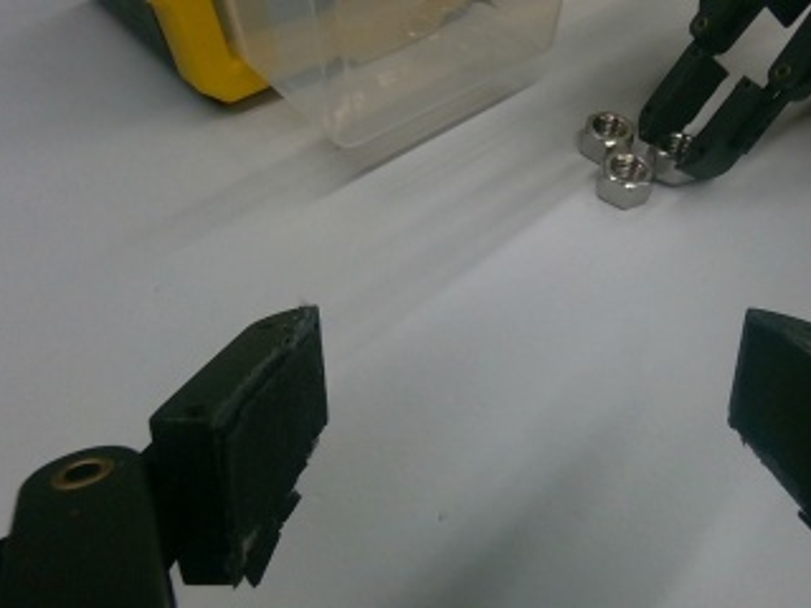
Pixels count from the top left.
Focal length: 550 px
* **required jaw opening for the nut at (x=606, y=133):** 0.020 meters
* **the nut at (x=606, y=133) observed depth:** 0.245 meters
